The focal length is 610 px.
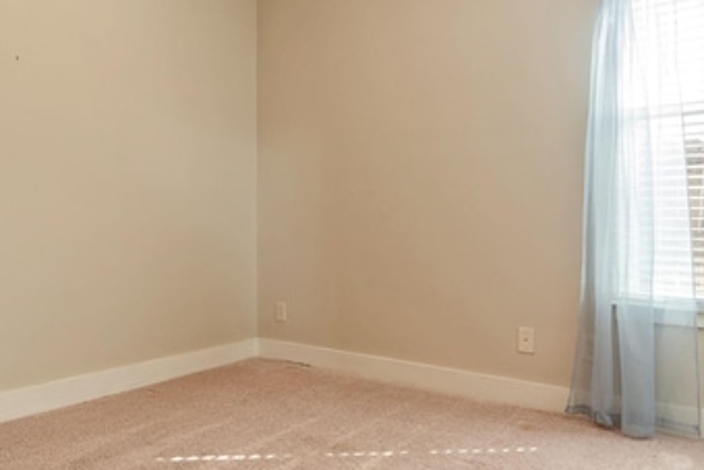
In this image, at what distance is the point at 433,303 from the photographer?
137 inches

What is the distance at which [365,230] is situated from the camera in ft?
12.2

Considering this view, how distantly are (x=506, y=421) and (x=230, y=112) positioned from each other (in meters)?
2.45

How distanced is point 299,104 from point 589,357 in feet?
7.30

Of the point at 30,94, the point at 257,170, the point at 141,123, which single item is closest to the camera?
the point at 30,94

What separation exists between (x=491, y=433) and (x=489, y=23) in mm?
2018

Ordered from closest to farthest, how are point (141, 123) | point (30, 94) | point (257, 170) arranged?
point (30, 94), point (141, 123), point (257, 170)

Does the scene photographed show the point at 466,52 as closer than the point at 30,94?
No

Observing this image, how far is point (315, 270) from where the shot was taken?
391 centimetres

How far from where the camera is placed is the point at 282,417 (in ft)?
9.39

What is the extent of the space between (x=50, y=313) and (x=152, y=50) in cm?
159

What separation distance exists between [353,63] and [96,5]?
1.52 metres

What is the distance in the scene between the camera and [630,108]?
2.83m

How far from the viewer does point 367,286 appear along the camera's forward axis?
370cm

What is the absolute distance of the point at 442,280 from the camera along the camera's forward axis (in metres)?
3.45

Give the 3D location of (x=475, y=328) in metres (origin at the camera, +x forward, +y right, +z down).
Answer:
(3.35, 0.62, 0.48)

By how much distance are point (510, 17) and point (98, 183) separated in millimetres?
2289

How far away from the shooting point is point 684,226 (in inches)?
110

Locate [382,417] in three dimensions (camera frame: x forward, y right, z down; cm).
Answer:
(292, 12, 84)

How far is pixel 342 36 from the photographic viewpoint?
3776 millimetres

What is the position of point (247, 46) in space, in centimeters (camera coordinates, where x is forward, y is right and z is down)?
(409, -73, -129)

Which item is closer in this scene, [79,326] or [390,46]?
[79,326]
